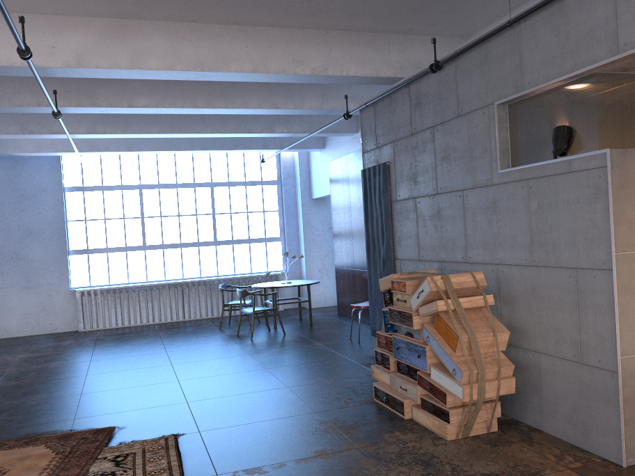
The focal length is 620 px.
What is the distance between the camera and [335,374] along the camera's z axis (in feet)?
24.3

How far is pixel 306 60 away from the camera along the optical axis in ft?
22.5

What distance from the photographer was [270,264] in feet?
47.2

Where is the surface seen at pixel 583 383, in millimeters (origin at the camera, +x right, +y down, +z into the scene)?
(1931, 1055, 4385)

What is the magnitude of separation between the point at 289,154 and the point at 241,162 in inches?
44.3

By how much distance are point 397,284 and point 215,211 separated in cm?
908

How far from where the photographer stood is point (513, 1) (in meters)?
6.30

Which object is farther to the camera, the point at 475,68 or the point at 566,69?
the point at 475,68

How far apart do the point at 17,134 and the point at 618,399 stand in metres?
8.89

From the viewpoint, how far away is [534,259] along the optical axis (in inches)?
191

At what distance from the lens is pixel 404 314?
5392mm

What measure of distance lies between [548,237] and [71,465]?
13.4 feet

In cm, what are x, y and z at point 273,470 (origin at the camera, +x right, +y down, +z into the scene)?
(-32, 169, 448)

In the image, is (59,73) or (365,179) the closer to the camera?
(59,73)

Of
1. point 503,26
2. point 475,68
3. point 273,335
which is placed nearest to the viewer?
point 503,26

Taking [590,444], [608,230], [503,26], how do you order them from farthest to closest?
[503,26] > [590,444] > [608,230]

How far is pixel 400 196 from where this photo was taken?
7165 mm

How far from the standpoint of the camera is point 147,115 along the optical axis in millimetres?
10051

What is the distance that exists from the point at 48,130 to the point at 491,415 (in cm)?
790

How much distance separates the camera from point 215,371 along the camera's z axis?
8.00 meters

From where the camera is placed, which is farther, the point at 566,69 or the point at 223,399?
the point at 223,399

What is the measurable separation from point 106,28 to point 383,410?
15.1 ft

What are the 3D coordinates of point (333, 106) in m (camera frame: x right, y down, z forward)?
(0.24, -1.90, 8.88)
